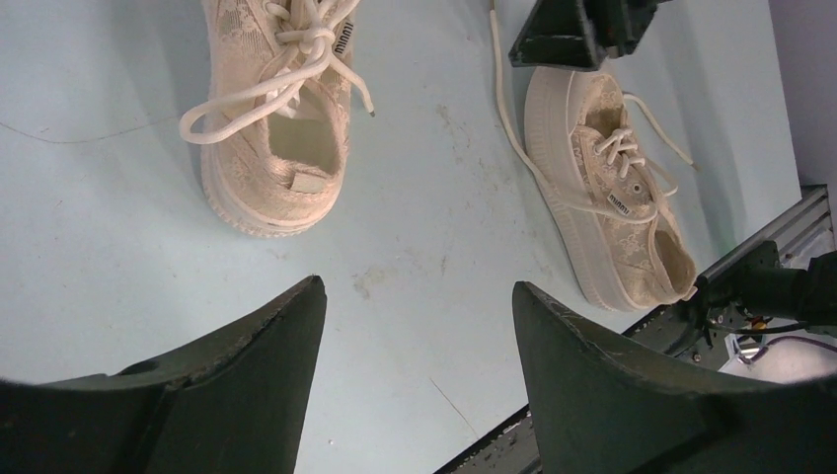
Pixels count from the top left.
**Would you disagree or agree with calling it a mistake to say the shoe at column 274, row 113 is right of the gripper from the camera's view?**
agree

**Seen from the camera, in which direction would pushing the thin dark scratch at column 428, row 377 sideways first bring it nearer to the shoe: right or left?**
left

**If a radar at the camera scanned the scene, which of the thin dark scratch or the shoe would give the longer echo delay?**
the thin dark scratch

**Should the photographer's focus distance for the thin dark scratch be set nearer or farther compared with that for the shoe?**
farther

